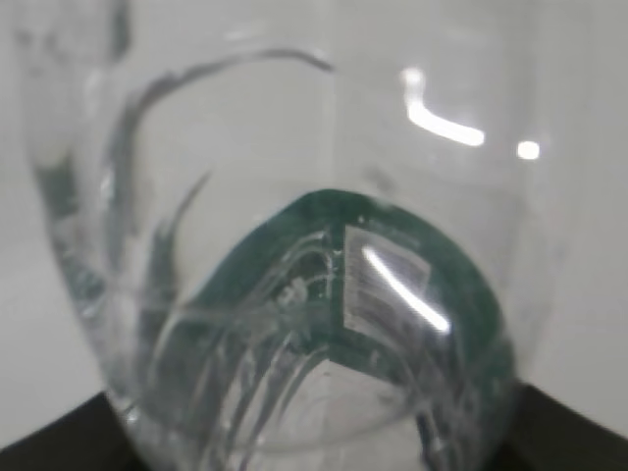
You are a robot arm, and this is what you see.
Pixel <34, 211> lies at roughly two hundred sixty-eight millimetres from the camera.
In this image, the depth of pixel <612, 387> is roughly two hundred seventy-four millimetres.
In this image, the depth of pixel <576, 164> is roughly three hundred nineteen millimetres.
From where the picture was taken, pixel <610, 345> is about two hundred eighty millimetres away.
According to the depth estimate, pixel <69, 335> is three hundred eleven millimetres from the camera.
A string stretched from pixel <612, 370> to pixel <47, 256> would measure three hundred thirty-one millimetres.
